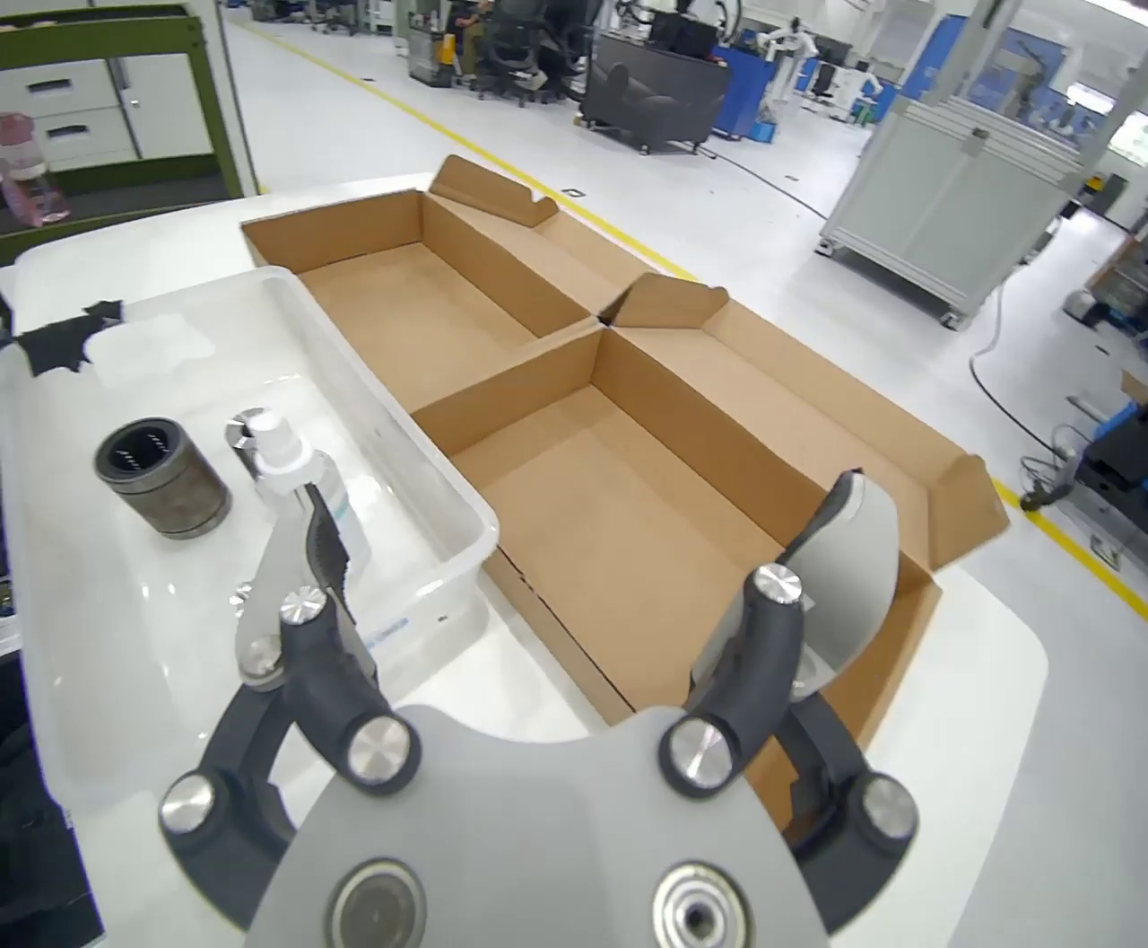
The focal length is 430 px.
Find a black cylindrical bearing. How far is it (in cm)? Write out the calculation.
Pixel: (163, 480)
Edge pixels: (115, 430), (217, 525)
Size in the image = √((217 - 115)² + (525 - 430)²) = 139 px
Real size ≈ 8.4 cm
Depth = focal length · real size / size in the image = 430 · 8.4 / 139 = 26.0 cm
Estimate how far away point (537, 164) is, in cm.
254.4
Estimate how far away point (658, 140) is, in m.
3.057
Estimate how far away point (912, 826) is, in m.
0.059
